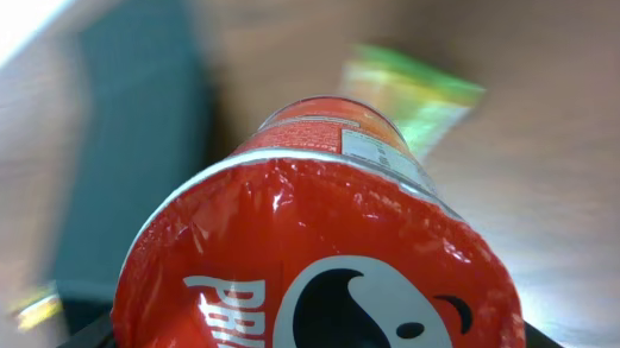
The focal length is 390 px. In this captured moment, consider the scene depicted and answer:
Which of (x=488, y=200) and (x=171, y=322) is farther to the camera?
(x=488, y=200)

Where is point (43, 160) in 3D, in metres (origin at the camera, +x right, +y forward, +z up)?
(-0.311, 0.439, 0.015)

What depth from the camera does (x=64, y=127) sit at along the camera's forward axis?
1.308ft

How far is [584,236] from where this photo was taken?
0.596 ft

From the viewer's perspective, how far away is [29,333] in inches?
22.71

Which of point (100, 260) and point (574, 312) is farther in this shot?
point (100, 260)

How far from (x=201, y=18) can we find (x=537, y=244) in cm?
25.3

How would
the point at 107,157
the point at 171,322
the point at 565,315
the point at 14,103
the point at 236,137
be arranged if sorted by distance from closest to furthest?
the point at 171,322 → the point at 565,315 → the point at 236,137 → the point at 107,157 → the point at 14,103

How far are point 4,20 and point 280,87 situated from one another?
0.36 meters

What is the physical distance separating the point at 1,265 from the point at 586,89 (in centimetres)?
74.5

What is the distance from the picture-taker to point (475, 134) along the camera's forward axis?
0.645 ft

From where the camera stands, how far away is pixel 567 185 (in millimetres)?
181

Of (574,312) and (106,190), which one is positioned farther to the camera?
(106,190)

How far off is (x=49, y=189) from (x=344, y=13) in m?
0.41

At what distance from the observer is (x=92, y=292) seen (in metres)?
0.30

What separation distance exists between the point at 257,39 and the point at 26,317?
0.47 metres

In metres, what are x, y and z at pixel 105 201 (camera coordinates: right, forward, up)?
(-0.169, 0.312, -0.022)

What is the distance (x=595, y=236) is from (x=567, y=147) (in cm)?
4.3

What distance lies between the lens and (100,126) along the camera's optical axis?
352 mm

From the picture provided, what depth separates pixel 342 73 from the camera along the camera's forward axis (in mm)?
227

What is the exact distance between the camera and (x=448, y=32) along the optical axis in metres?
0.19

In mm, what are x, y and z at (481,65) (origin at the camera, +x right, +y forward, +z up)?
(83, 189, 53)

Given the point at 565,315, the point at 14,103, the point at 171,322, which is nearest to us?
the point at 171,322
